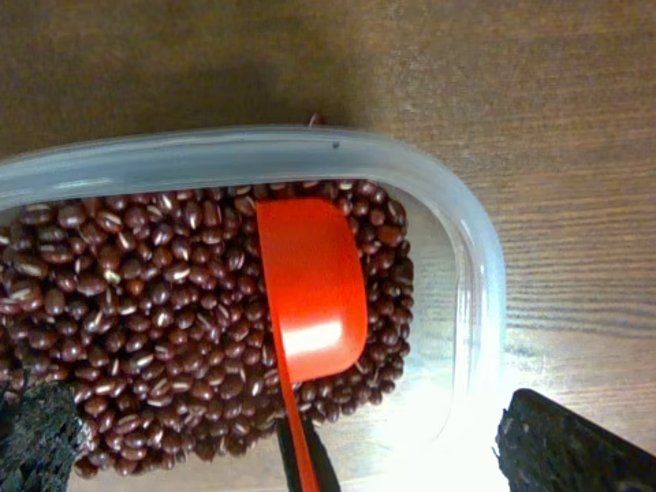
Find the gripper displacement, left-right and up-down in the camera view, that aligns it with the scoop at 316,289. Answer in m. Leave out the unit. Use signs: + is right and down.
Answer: +0.006, -0.007
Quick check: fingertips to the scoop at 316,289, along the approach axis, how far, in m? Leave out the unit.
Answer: 0.039
